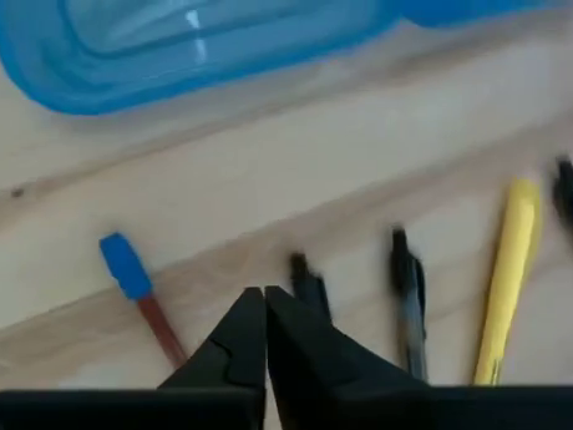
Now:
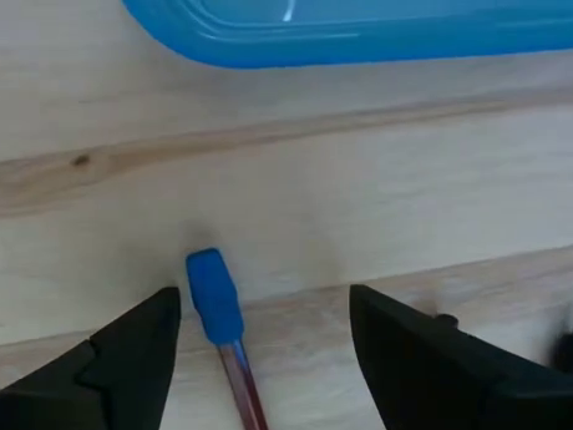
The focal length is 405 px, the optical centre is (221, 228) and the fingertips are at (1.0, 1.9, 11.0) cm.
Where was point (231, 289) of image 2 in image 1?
[135, 259]
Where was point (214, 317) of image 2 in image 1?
[127, 280]
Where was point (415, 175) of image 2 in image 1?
[239, 164]
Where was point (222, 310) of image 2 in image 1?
[132, 275]
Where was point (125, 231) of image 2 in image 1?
[58, 232]
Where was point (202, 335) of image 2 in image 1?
[124, 297]
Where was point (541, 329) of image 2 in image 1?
[374, 250]
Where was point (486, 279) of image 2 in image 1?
[325, 219]
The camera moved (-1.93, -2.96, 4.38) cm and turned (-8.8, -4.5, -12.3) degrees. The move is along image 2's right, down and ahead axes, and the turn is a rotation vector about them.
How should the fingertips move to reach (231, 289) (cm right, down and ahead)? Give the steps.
Same point in image 1: (135, 259)
Lens distortion: small
Without the rotation = (135, 259) rotated by (8.8, 4.5, 12.3) degrees = (169, 182)
Parallax in y = 182 - 289 = -107 px
Pixels from centre = 182 - 228 = -46 px
Depth = (focal length · move down - pixels from centre · move ahead) / parallax = (405 · (-2.96) - (-46) · 4.38) / (-107) = (-1198.8 - (-201.48)) / (-107) = -997.32 / (-107) = 9.3 cm
Right of the camera = (x - centre x) · depth / focal length = (231 - 221) · 9.3 / 405 = 0.2 cm
Down from the camera = (y - centre y) · depth / focal length = (289 - 228) · 9.3 / 405 = 1.4 cm
Offset = (right, down, depth) - fingertips = (0.2, 1.4, 9.3) - (1.0, 1.9, 11.0) = (-0.8, -0.5, -1.7) cm
Between the fingers? maybe
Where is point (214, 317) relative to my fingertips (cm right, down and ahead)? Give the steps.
Same point in image 1: (127, 280)
Lens distortion: small
Without the rotation = (127, 280) rotated by (8.8, 4.5, 12.3) degrees = (158, 200)
Parallax in y = 200 - 317 = -117 px
Pixels from centre = 200 - 228 = -28 px
Depth = (focal length · move down - pixels from centre · move ahead) / parallax = (405 · (-2.96) - (-28) · 4.38) / (-117) = (-1198.8 - (-122.64)) / (-117) = -1076.16 / (-117) = 9.2 cm
Right of the camera = (x - centre x) · depth / focal length = (214 - 221) · 9.2 / 405 = -0.2 cm
Down from the camera = (y - centre y) · depth / focal length = (317 - 228) · 9.2 / 405 = 2.0 cm
Offset = (right, down, depth) - fingertips = (-0.2, 2.0, 9.2) - (1.0, 1.9, 11.0) = (-1.2, 0.1, -1.8) cm
Between the fingers? yes
